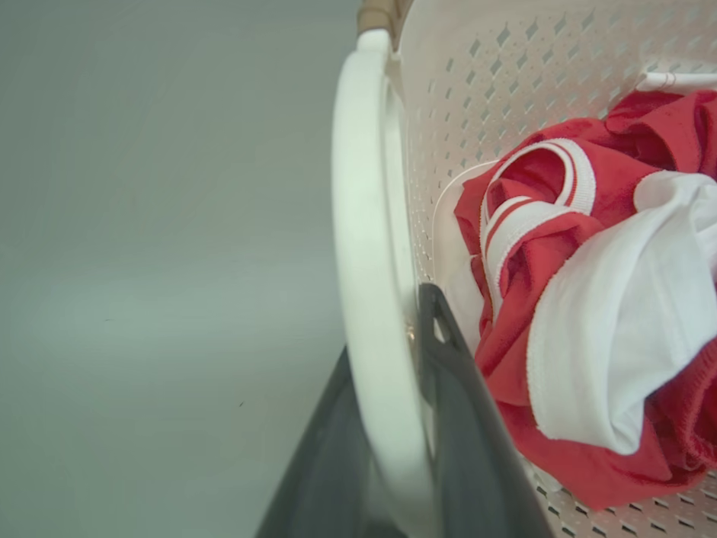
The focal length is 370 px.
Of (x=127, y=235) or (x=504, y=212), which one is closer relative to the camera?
(x=504, y=212)

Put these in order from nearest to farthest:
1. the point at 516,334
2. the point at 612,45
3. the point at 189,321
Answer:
the point at 516,334 → the point at 612,45 → the point at 189,321

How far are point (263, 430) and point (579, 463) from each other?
0.282m

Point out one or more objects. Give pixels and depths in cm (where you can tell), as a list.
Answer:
- glossy white handle [371, 221]
- clothes [646, 298]: 11.2 cm
- laundry basket [523, 54]: 17.2 cm

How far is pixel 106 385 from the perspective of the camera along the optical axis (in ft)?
1.185

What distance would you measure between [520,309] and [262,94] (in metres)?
0.384

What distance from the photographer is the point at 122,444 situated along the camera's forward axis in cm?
34.9

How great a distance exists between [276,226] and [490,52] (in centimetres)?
26.9

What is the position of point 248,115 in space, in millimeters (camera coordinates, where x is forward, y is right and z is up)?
(415, -116, 165)

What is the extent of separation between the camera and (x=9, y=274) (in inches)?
15.43

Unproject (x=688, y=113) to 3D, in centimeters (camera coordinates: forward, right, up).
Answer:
(16.1, 16.3, 7.8)

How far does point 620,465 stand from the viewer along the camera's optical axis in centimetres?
13.3

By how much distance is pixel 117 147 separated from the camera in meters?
0.415

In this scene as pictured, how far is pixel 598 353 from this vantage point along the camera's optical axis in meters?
0.108

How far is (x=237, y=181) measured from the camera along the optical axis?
0.402 m

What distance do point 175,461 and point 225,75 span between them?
1.296 ft

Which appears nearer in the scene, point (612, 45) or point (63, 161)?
point (612, 45)

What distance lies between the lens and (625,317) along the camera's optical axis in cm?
11.2
